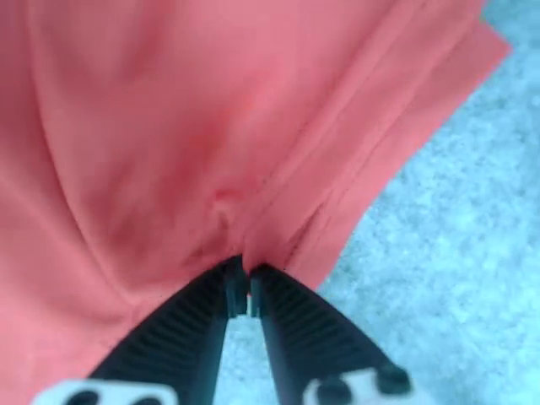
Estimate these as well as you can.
viewer distance to the surface at (348, 248)	123 millimeters
proximity winner the surface at (388, 347) vs the surface at (342, 339)	the surface at (342, 339)
the surface at (488, 201) depth estimate	118 millimeters
real distance the surface at (488, 201) to the surface at (348, 248)	44 millimeters
